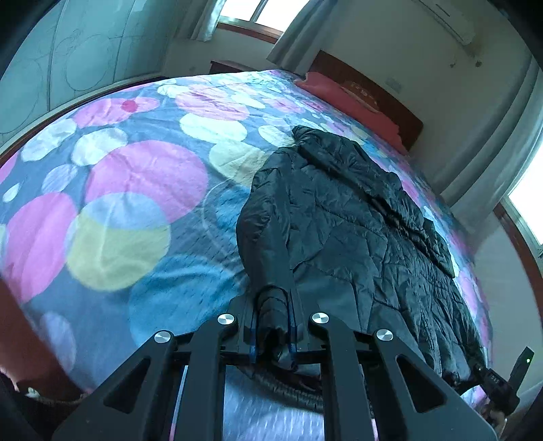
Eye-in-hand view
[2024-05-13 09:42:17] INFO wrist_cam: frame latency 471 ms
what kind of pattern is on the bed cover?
it has big overlapping circles in pink, purple, pale green and white on a blue background.
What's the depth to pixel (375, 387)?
about 1.9 in
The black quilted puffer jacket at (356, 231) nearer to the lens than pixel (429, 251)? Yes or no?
yes
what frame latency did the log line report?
471 ms
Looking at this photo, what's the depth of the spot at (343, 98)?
about 47.2 in
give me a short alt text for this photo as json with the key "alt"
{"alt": "a robot gripper at a dark jacket laid out on a colorful bed"}
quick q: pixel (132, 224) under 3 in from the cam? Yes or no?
no
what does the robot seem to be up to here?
handling or folding a dark garment
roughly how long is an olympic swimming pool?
50 meters
